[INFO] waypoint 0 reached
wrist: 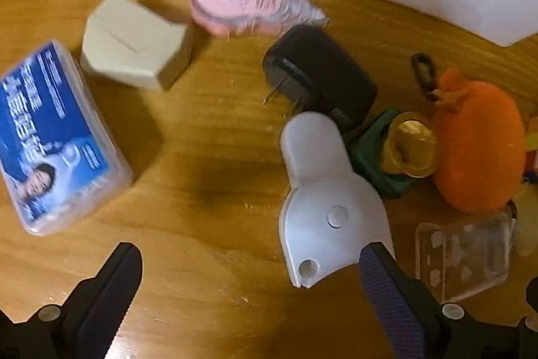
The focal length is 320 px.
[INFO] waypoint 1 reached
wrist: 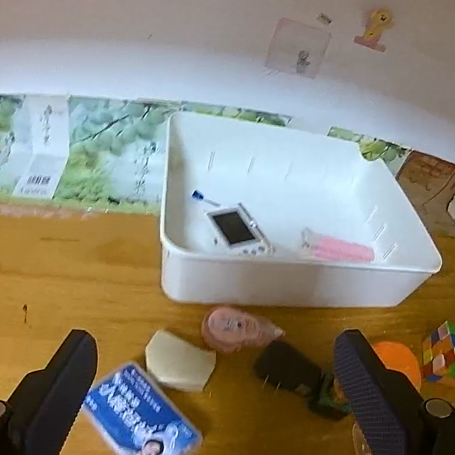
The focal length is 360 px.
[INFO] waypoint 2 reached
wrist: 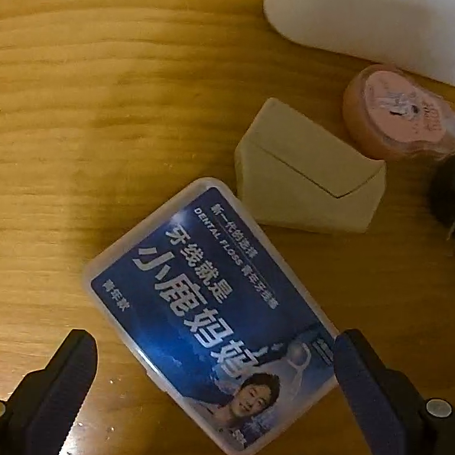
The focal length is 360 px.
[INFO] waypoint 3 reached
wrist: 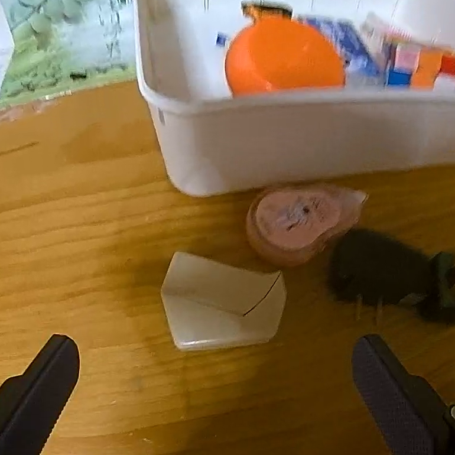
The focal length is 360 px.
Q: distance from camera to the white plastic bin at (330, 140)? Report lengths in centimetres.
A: 18.0 cm.
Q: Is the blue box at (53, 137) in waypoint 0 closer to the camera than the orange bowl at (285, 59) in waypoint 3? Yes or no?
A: Yes.
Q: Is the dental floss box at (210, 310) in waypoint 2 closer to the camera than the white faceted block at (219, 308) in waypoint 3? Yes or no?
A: Yes.
